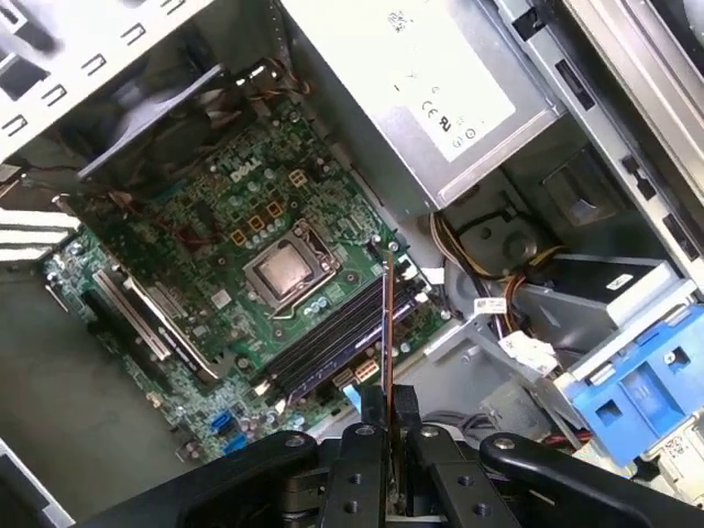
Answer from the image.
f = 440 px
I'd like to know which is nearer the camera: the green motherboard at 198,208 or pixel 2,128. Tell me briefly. Pixel 2,128, I think.
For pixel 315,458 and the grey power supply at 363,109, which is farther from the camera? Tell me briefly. The grey power supply at 363,109 is the farther one.
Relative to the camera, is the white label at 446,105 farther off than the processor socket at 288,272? No
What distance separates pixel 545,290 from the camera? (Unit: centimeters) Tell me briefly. The depth is 29.5 cm.
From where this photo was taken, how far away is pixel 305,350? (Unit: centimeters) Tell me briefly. Depth: 35.7 cm.
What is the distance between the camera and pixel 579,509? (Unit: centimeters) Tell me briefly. 8.8 cm or so.
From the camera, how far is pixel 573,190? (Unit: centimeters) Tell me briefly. Looks like 22.1 cm.
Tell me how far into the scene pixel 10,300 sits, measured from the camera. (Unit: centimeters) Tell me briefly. The camera is 30.8 cm from pixel 10,300.
